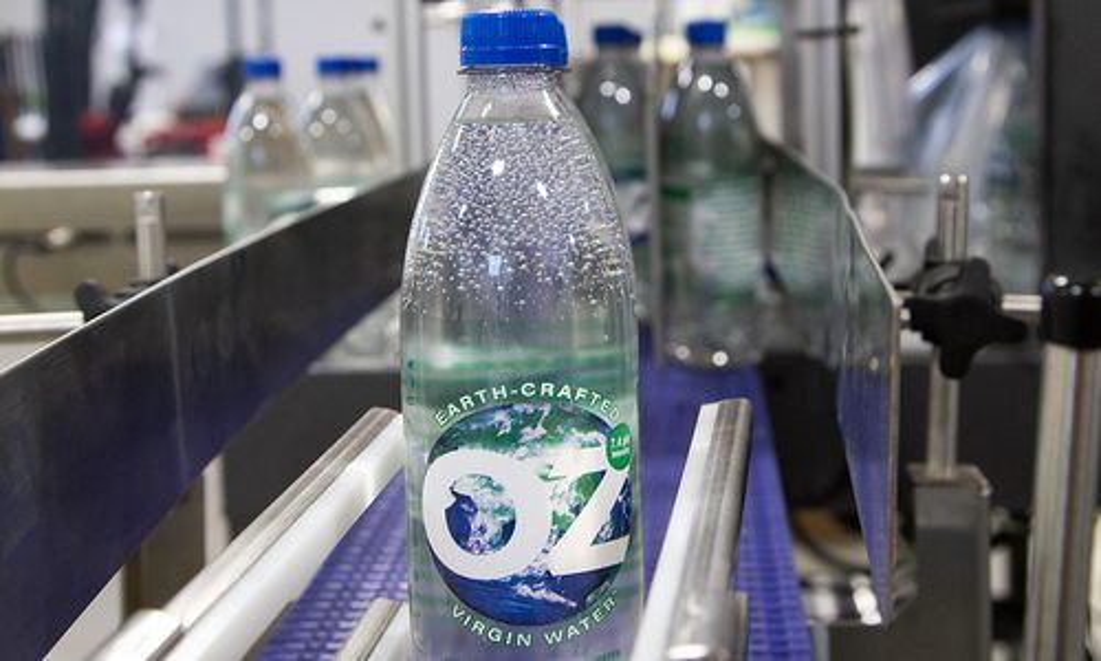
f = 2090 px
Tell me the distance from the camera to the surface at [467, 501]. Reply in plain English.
The depth of the surface at [467, 501] is 61.5 centimeters.

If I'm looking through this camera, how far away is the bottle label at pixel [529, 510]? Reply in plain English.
The range from the camera to the bottle label at pixel [529, 510] is 60.9 centimeters.

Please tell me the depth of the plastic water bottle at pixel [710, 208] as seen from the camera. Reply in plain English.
The depth at the plastic water bottle at pixel [710, 208] is 115.3 centimeters.

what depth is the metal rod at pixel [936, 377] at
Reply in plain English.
The distance between the lens and the metal rod at pixel [936, 377] is 81.8 centimeters.

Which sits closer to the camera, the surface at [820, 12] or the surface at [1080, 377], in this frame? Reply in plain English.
Between the surface at [820, 12] and the surface at [1080, 377], the one closer to the camera is the surface at [1080, 377].

